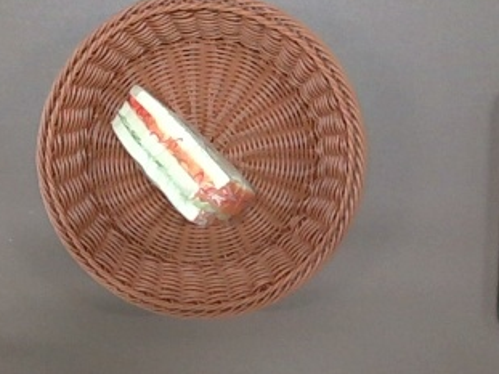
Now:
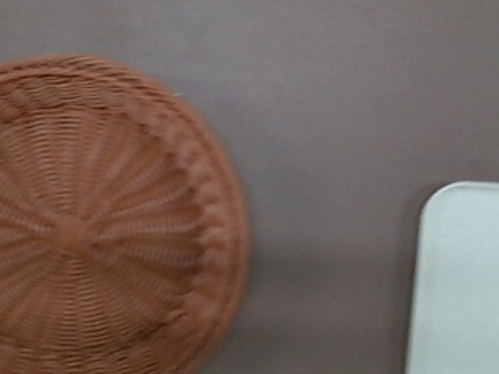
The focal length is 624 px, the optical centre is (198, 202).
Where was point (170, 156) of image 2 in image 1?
[284, 76]
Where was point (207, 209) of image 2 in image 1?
[323, 120]
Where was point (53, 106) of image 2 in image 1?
[175, 41]
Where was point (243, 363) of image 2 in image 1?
[357, 258]
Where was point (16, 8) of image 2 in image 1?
out of view
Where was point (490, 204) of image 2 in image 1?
out of view
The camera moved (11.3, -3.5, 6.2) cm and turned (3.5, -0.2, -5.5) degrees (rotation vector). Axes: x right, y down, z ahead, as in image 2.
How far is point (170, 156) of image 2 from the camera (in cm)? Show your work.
In image 1: (284, 76)
Lens distortion: small
Without the rotation = (284, 76) rotated by (-3.5, 0.2, 5.5) degrees = (295, 124)
Disparity in x = 295 − 170 = 125 px
Pixels from centre = 295 − 198 = 97 px
Depth = (focal length × move right − pixels from centre × move ahead) / disparity = (624 × 11.3 − 97 × 6.2) / 125 = (7051.2 − 601.4) / 125 = 6449.8 / 125 = 51.6 cm
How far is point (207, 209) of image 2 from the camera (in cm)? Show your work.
In image 1: (323, 120)
Lens distortion: small
Without the rotation = (323, 120) rotated by (-3.5, 0.2, 5.5) degrees = (330, 171)
Disparity in x = 330 − 207 = 123 px
Pixels from centre = 330 − 198 = 132 px
Depth = (focal length × move right − pixels from centre × move ahead) / disparity = (624 × 11.3 − 132 × 6.2) / 123 = (7051.2 − 818.4) / 123 = 6232.8 / 123 = 50.7 cm
